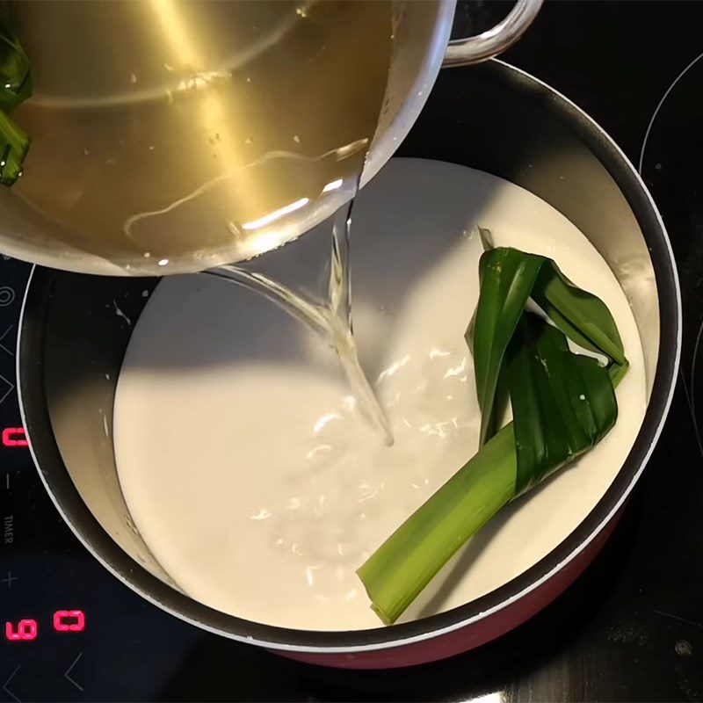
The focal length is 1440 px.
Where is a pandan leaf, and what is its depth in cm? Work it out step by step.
Location: (539, 413)
Endpoints: (392, 621), (579, 289)
Apparent span = sqrt((579 - 392)**2 + (621 - 289)**2) = 381 px
Actual span ~ 12.5 cm
Depth = focal length * actual span / apparent span = 1440 * 12.5 / 381 = 47.2 cm
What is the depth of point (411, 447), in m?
0.512
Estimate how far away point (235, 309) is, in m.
0.557
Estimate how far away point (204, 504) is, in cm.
52.0
